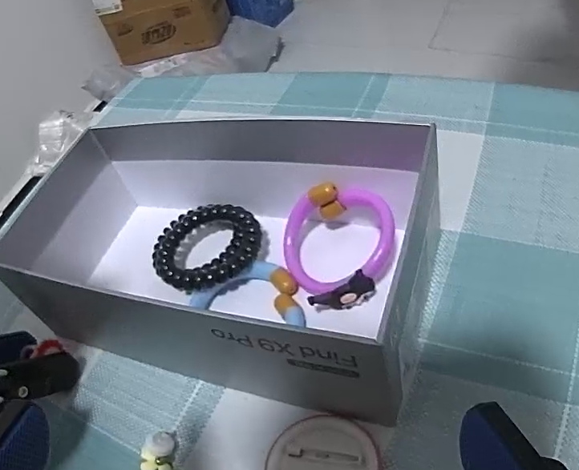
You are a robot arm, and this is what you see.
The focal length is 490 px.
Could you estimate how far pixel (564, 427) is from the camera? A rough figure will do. 6 inches
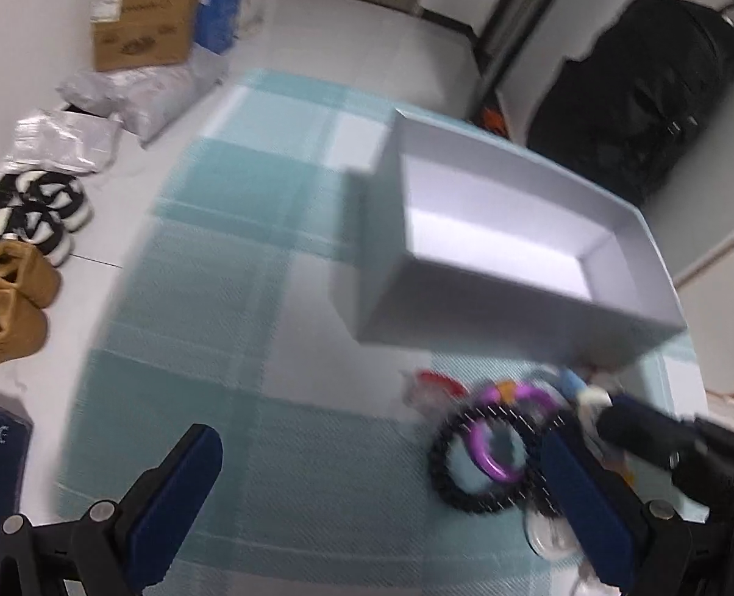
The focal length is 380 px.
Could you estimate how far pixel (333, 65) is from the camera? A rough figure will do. 45 inches
